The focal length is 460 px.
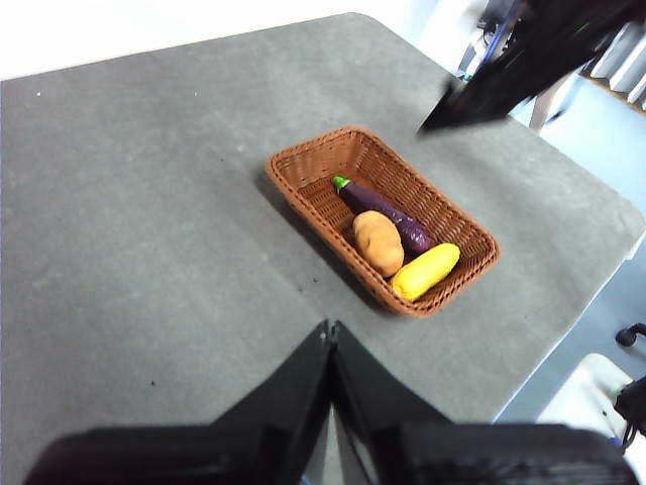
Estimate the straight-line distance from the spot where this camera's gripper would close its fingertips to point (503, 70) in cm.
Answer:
26.6

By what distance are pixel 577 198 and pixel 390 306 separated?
48.5 cm

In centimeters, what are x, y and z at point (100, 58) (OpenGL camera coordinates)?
(-37.3, 30.0, -74.7)

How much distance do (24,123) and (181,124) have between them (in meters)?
0.204

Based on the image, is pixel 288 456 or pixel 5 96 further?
pixel 5 96

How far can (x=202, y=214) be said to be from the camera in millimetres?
599

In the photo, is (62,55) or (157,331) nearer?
(157,331)

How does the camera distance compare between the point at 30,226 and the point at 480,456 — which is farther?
the point at 30,226

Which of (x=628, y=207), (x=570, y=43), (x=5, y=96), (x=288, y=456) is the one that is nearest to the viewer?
(x=288, y=456)

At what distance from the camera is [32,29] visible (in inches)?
25.41

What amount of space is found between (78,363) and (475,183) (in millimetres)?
634

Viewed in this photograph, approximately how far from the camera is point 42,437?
401 millimetres

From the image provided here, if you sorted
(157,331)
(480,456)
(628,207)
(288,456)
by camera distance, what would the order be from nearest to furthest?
1. (480,456)
2. (288,456)
3. (157,331)
4. (628,207)

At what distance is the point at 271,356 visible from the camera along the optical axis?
19.51 inches

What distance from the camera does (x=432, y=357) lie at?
0.546 m

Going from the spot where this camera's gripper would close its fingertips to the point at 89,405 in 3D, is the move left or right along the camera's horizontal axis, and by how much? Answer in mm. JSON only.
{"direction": "left", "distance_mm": 223}

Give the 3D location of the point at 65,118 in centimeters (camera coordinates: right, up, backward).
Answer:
(-37.6, 17.6, -65.2)

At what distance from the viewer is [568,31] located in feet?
0.983

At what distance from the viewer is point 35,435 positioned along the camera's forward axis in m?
0.400

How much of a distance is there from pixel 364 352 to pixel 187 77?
2.566 ft

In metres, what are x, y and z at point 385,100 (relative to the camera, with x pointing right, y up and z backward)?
(0.105, 0.274, -0.882)

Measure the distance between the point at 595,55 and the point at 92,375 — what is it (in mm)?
495

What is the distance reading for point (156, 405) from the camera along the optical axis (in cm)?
43.9

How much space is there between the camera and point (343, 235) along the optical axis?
2.069 ft

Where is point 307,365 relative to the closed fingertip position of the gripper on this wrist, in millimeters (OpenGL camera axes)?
(-5, 0, 32)

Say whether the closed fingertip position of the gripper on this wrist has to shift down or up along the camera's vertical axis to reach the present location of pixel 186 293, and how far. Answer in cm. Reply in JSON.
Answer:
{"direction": "down", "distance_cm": 3.0}

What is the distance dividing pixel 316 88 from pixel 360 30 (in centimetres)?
28.8
